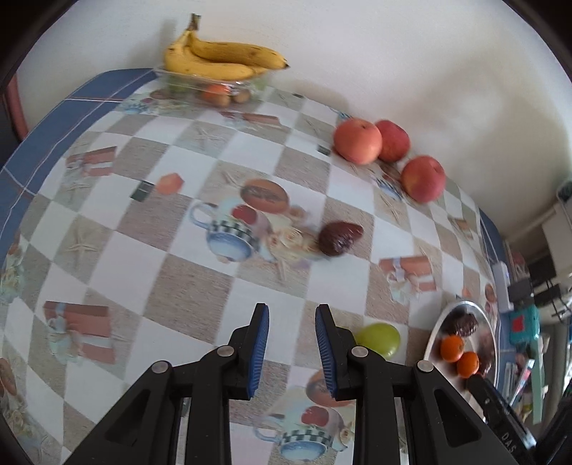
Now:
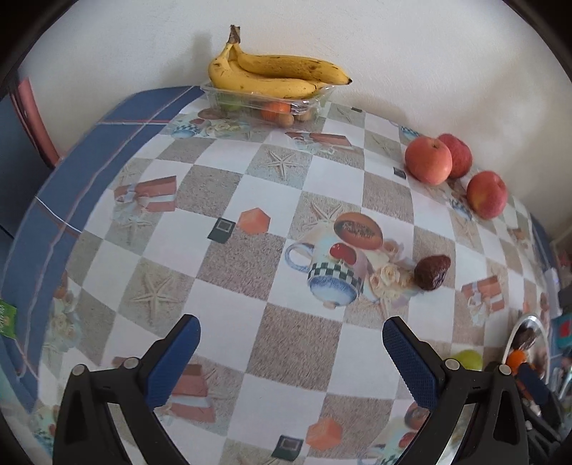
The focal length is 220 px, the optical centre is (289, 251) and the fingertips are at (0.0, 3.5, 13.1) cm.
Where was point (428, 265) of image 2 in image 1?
[329, 229]
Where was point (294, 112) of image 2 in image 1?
[228, 92]
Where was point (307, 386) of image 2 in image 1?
[196, 336]
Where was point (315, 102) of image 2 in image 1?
[247, 84]
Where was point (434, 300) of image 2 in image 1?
[343, 269]
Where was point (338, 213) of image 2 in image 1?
[246, 179]
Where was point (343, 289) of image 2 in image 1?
[239, 246]
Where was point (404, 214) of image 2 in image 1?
[317, 184]
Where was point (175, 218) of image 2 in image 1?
[109, 181]
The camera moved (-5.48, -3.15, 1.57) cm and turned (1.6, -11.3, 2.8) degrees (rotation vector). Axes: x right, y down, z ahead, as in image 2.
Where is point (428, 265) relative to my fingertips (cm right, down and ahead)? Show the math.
Same point in image 1: (329, 229)
Lens distortion: too large to triangulate
Depth ≈ 17.8 cm
Right of the camera ≈ 13.1 cm
Down from the camera ≈ 1.3 cm
Offset = (right, down, depth) - fingertips = (13.1, 1.3, 17.8) - (0.0, 3.5, 13.1) = (13.1, -2.2, 4.7) cm
Would the fingertips close on that exact spot? no
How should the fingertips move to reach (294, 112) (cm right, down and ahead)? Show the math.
Same point in image 1: (228, 92)
Lens distortion: too large to triangulate
Depth ≈ 25.0 cm
Right of the camera ≈ 0.7 cm
Down from the camera ≈ -18.5 cm
Offset = (right, down, depth) - fingertips = (0.7, -18.5, 25.0) - (0.0, 3.5, 13.1) = (0.7, -22.0, 11.9) cm
Would the fingertips close on that exact spot? no
